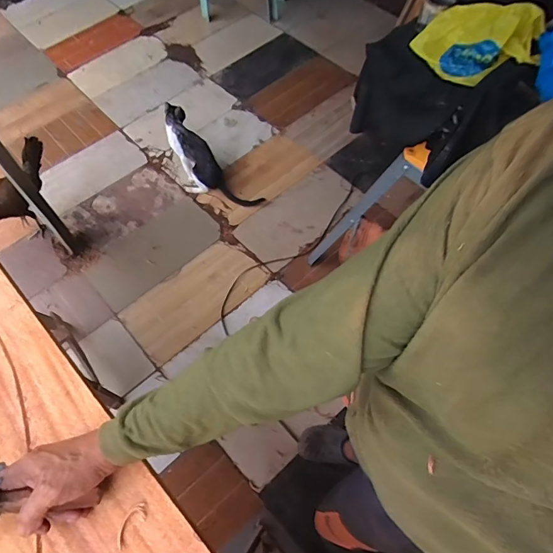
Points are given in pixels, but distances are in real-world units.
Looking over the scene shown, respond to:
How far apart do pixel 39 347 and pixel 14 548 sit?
0.248 m

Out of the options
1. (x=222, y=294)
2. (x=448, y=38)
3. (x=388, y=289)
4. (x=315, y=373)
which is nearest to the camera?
(x=388, y=289)

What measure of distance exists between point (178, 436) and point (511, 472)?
12.35 inches

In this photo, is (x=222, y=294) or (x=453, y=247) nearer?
(x=453, y=247)

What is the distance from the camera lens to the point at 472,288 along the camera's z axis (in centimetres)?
24.7

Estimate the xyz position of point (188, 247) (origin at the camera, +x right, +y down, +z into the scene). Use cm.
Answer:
(-40.0, -13.0, 176.9)

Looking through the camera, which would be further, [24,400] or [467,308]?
[24,400]

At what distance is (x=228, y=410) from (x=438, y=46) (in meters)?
0.873

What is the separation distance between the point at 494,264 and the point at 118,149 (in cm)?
211.7

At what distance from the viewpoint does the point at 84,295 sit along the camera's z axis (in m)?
1.602

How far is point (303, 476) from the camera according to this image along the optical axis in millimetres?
1316

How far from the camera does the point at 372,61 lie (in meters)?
0.957

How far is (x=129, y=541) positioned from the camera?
43.5 centimetres

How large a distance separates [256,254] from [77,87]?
153.7 cm

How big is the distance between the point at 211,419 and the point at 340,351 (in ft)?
0.573

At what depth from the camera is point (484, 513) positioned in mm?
289

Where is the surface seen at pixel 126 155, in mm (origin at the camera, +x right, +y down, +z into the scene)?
(-772, -615, 2011)

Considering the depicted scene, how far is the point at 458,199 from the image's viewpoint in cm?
25.7

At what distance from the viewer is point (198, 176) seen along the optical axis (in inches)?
71.64

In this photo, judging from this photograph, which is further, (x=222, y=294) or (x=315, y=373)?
(x=222, y=294)

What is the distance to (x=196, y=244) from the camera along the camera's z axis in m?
1.780

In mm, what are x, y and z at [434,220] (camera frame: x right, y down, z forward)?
(105, -37, 272)

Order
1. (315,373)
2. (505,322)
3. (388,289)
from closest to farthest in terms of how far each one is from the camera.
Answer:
1. (505,322)
2. (388,289)
3. (315,373)
